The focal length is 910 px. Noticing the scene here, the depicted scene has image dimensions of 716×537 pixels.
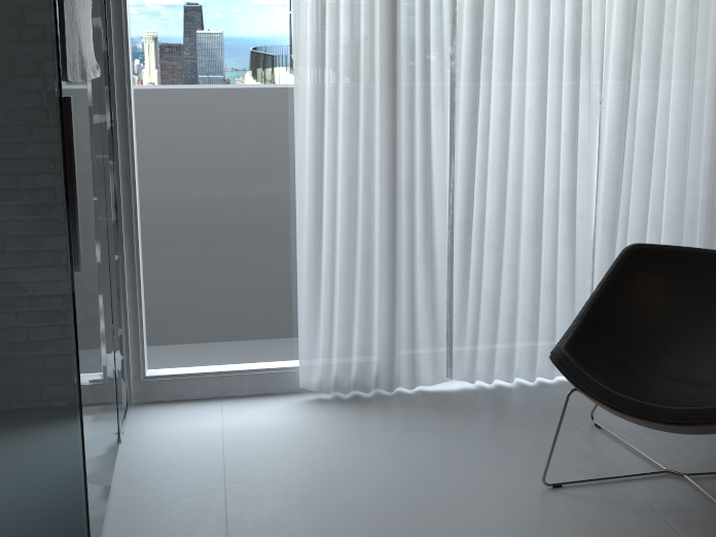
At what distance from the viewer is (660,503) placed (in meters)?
2.83

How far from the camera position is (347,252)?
3540mm

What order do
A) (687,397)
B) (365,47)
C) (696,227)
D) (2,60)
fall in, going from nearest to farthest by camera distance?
1. (2,60)
2. (687,397)
3. (365,47)
4. (696,227)

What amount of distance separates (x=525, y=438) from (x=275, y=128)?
1495 mm

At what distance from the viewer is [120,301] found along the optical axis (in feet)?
11.4

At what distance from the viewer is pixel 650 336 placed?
10.3 feet

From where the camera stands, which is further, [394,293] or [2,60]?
[394,293]

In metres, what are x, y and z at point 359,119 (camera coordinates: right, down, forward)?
(0.01, -0.57, 3.43)

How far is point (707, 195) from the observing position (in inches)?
147

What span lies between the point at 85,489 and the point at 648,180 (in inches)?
96.0

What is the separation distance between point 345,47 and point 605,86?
105 centimetres

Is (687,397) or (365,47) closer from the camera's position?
(687,397)

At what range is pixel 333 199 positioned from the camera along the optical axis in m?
3.47

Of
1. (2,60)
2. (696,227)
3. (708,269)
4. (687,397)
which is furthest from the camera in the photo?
(696,227)

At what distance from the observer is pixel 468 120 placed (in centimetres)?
349

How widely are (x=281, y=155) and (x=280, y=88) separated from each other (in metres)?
0.26

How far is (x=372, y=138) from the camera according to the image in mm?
3444

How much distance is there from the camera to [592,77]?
3.55m

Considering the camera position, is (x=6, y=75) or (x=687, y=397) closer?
(x=6, y=75)

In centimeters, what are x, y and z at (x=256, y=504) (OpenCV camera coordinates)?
(-31, 73, 286)

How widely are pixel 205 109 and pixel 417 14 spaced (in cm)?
88

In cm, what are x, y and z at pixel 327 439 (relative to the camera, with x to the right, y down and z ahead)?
(-11, 61, 330)

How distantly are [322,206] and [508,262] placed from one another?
2.65 feet
